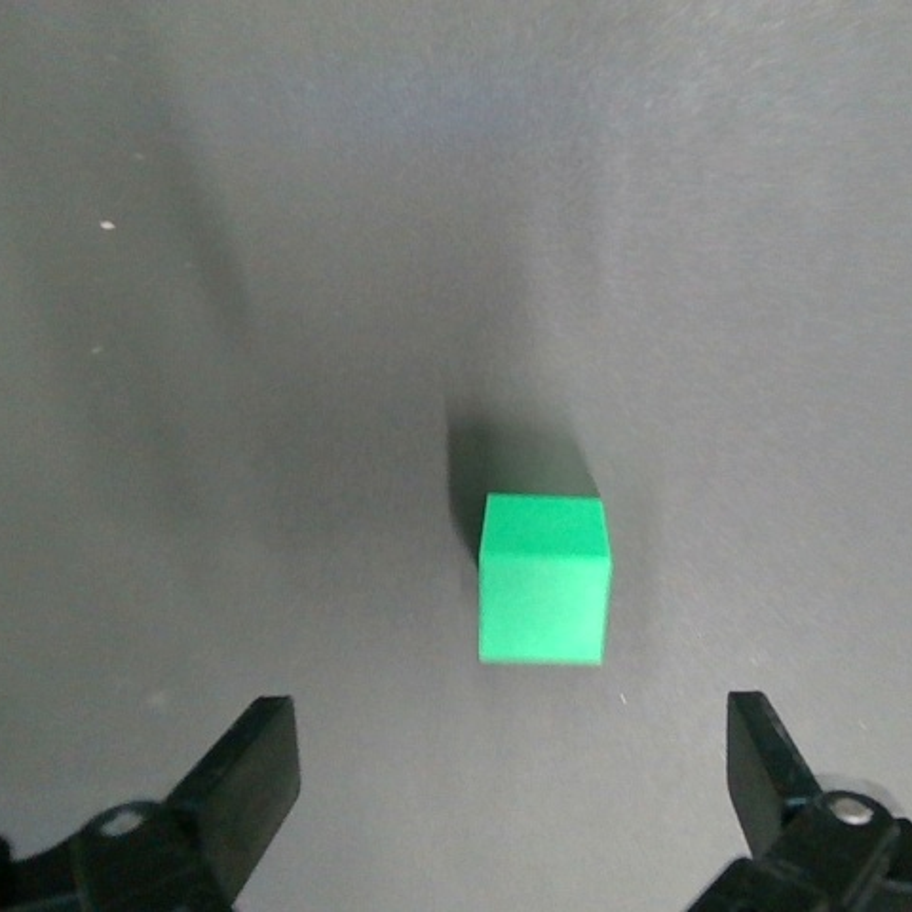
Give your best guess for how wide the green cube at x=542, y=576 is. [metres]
Best guess: 0.035 metres.
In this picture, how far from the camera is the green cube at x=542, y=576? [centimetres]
The green cube at x=542, y=576 sits about 19.4 centimetres away.
